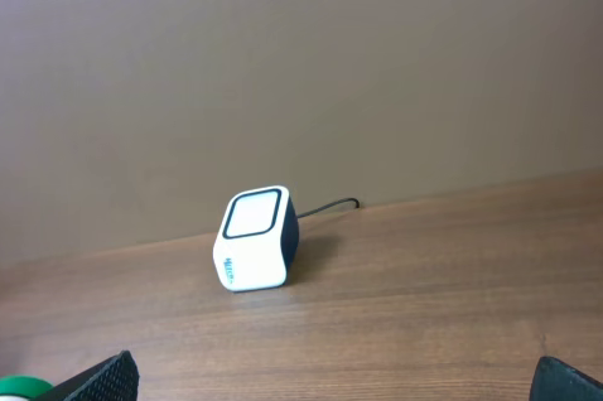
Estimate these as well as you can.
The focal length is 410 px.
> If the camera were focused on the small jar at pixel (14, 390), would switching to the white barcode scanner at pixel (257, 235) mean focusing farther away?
yes
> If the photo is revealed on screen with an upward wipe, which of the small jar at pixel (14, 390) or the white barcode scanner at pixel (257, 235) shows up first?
the small jar
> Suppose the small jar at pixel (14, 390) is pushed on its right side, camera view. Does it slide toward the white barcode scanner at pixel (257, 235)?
no
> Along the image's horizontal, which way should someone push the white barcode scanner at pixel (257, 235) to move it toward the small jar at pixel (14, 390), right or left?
left
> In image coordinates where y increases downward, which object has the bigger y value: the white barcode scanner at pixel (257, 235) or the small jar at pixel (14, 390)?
the small jar
